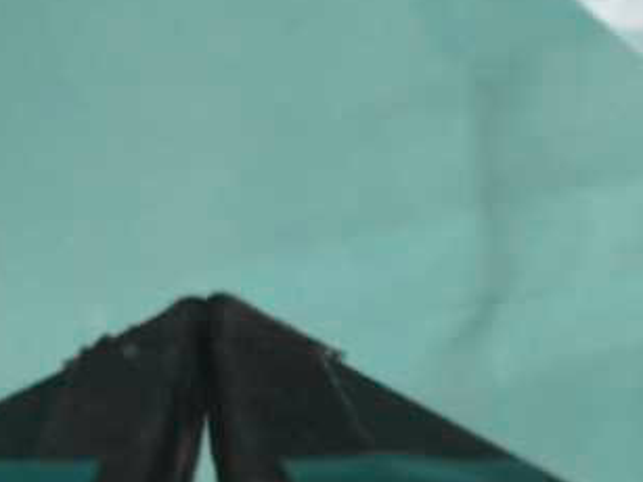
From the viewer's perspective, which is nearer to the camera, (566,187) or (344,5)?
(344,5)

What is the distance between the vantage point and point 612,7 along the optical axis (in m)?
0.407

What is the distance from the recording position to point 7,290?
1.431 feet

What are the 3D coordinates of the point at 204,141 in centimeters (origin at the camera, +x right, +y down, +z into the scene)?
(-3.8, -3.2, 43.0)

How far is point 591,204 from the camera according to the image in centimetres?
47.4

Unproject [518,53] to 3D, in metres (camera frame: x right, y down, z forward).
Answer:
(0.063, -0.061, 0.442)

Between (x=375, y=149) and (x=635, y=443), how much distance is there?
33.5 cm

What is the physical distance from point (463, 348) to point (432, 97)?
307 mm

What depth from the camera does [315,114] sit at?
435mm

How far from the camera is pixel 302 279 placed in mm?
460

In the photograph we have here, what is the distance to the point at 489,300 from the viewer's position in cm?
48.2

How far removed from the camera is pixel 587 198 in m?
0.472

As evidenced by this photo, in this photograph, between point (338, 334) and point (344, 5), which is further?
point (338, 334)

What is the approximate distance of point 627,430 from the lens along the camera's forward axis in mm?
116

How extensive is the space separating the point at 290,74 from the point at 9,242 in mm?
106

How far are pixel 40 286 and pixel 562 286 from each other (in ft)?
0.606

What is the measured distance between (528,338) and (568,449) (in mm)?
384

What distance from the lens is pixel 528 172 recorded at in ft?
1.517

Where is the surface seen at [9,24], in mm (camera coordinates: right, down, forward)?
(-94, -66, 400)
